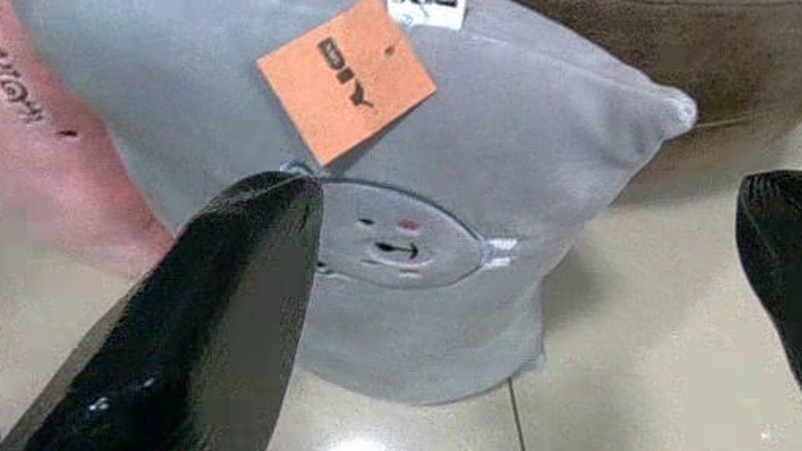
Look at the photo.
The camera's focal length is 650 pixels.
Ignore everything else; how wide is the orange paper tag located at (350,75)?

46 millimetres

